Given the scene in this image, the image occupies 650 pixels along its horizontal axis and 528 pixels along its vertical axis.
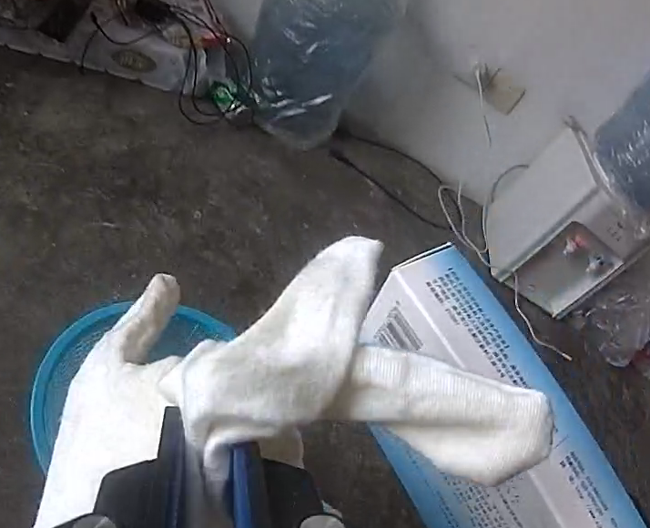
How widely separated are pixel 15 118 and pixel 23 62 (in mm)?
181

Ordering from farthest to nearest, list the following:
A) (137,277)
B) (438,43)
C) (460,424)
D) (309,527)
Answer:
(438,43) > (137,277) > (460,424) > (309,527)

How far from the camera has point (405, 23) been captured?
123.0 centimetres

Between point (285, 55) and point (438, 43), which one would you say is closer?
point (285, 55)

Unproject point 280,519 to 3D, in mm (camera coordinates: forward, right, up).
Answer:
(80, -6, -39)

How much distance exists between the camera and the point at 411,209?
1314 millimetres

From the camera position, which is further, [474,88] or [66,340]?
[474,88]

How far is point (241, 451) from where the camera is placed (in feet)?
0.308

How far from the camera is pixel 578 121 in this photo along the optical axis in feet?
4.256

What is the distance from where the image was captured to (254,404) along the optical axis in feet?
0.315

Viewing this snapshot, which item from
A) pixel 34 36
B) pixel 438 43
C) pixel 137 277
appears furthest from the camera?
pixel 438 43

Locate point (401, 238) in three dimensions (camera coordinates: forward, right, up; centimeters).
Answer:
(122.2, 16.7, 5.5)

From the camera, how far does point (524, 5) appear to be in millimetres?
1144

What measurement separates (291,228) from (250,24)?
0.585 m

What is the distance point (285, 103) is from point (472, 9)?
50.2 cm

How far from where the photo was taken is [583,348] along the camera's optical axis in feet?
4.640

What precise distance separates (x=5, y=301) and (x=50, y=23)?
20.63 inches

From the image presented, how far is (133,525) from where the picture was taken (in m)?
0.073

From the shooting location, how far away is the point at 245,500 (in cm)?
8.2

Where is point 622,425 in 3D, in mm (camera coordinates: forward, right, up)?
(1330, 831, -416)

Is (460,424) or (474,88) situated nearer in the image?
(460,424)

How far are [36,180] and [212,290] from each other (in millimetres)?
338

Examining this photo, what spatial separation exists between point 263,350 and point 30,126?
95.0cm
